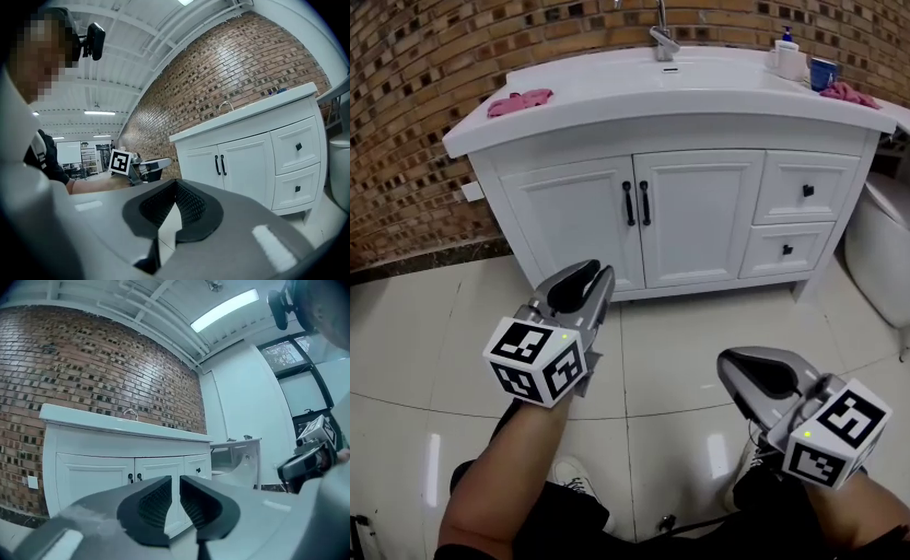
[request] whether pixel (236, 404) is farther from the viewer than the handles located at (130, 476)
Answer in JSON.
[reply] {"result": true}
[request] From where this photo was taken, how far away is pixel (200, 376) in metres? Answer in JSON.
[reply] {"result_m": 2.087}
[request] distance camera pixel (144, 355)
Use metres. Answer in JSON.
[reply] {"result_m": 1.158}
